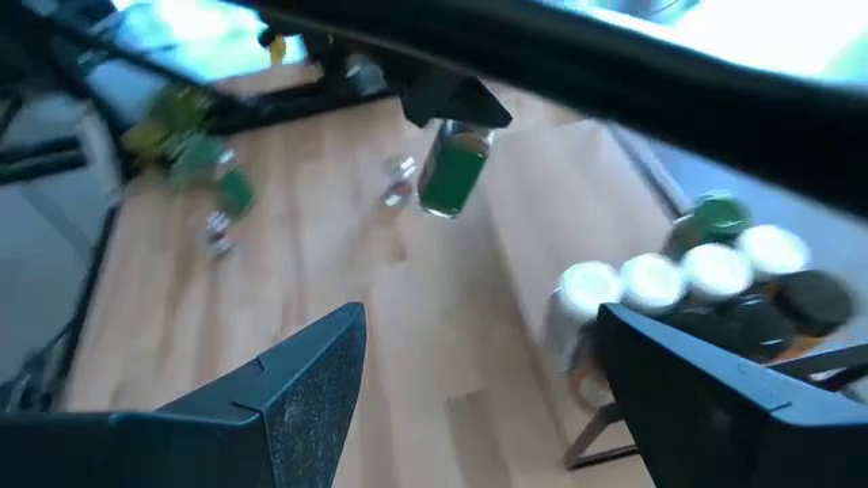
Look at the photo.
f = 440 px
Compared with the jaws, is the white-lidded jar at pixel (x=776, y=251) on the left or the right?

right

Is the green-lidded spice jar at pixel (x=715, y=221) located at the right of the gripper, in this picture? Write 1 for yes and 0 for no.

1

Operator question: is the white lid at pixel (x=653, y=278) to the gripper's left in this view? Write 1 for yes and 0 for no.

0

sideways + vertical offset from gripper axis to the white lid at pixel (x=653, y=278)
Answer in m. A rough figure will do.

right: 0.15, down: 0.08

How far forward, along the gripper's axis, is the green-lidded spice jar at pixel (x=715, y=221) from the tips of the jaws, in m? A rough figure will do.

0.24

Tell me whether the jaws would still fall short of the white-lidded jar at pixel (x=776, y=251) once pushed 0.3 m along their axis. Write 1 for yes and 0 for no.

0

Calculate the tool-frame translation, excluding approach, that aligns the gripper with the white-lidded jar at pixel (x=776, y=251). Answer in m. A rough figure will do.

right: 0.24, down: 0.06

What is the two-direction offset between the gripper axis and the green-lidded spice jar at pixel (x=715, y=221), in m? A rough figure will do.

right: 0.21, down: 0.05

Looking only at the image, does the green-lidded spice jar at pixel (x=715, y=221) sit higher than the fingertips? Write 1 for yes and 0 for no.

1

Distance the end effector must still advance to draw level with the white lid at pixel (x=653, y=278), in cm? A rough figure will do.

20

